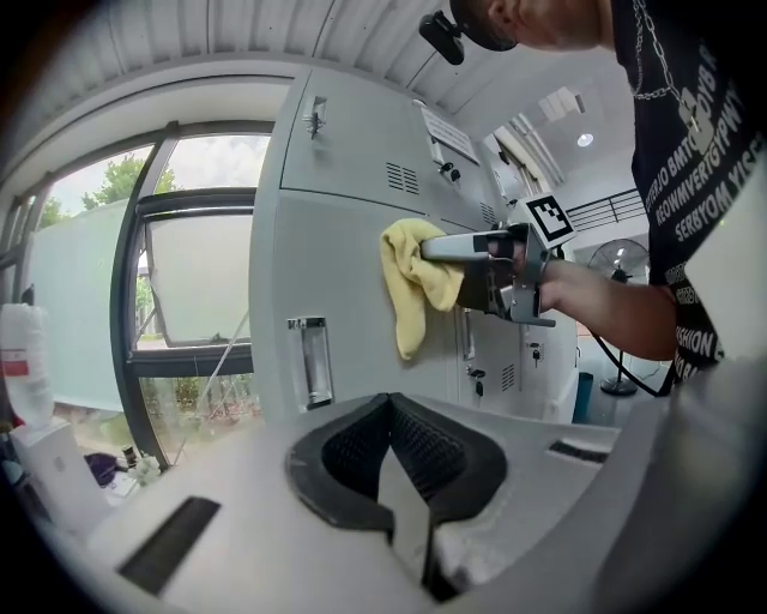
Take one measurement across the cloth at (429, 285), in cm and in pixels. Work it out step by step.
Physical size ≈ 9.2 cm
Opposite edges: (389, 293), (461, 279)
Apparent size = sqrt((461 - 389)^2 + (293 - 279)^2) = 73 px
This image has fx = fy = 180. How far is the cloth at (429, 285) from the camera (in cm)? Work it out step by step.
Depth = focal length * physical size / apparent size = 180 * 9.2 / 73 = 22.7 cm
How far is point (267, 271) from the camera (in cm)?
19.2
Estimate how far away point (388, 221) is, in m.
0.279
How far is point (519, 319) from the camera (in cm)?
18.1
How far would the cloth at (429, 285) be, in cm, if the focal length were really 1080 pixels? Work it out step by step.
Depth = focal length * physical size / apparent size = 1080 * 9.2 / 73 = 136.1 cm
